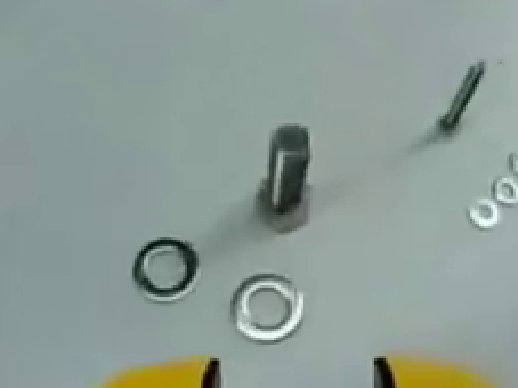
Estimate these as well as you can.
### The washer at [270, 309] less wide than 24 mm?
no

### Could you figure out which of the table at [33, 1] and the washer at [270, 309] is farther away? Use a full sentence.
Of the table at [33, 1] and the washer at [270, 309], the more distant from the viewpoint is the table.

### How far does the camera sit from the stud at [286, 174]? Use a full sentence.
The image puts the stud at [286, 174] at a depth of 228 mm.

